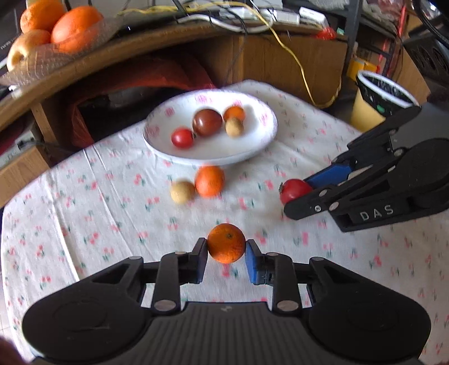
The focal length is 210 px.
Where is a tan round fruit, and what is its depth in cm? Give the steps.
Position in the image: (181, 191)
Edges: (171, 197), (194, 185)
Size in the image = √((194 − 171)² + (197 − 185)²) = 26 px
Real size ≈ 2.7 cm
Distance = focal length × real size ÷ size in the image = 210 × 2.7 ÷ 26 = 21.8 cm
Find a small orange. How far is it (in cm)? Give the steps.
Position in the image: (226, 244)
Edges: (217, 225), (235, 261)
Size in the image = √((235 − 217)² + (261 − 225)²) = 40 px
Real size ≈ 3.0 cm
Distance = focal length × real size ÷ size in the image = 210 × 3.0 ÷ 40 = 15.8 cm
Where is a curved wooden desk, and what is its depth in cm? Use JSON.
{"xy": [140, 42], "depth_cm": 24.1}
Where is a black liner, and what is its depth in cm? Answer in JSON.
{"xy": [376, 103], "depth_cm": 50.4}
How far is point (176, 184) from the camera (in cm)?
21.3
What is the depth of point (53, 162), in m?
0.253
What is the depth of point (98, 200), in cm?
21.9
